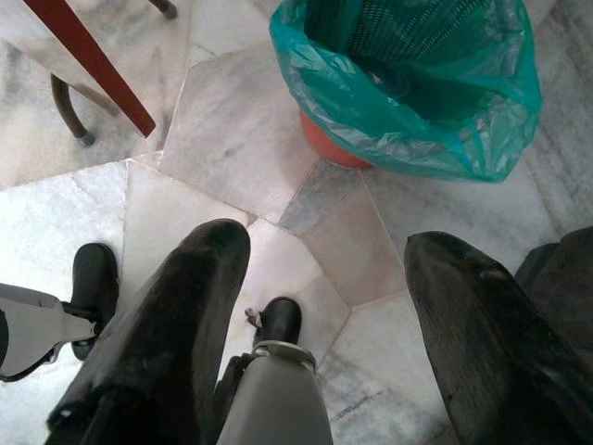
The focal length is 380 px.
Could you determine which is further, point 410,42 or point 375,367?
point 375,367

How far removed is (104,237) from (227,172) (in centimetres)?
24.0

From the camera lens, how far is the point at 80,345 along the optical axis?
0.583 metres

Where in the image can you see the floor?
(233, 139)

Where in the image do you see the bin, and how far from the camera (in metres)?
[408, 83], 0.609 metres

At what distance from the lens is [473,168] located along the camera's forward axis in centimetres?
38.4

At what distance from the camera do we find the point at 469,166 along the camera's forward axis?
0.383m

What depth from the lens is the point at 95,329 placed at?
22.89 inches

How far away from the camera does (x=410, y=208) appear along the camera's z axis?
66.1cm

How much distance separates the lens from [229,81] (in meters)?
0.671

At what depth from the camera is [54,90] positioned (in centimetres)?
53.6

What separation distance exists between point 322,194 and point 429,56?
0.891 feet

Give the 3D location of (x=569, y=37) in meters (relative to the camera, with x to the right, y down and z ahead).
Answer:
(0.535, -0.345, 0.700)

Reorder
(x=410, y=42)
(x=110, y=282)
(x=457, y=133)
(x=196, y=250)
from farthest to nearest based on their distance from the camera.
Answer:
(x=110, y=282), (x=410, y=42), (x=457, y=133), (x=196, y=250)

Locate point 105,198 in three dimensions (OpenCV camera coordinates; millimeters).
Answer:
(-322, -34, 649)

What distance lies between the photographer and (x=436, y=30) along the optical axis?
1.631ft

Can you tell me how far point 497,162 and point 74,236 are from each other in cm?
65.0

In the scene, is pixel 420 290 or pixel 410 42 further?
pixel 410 42

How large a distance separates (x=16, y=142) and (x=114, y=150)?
0.557 ft
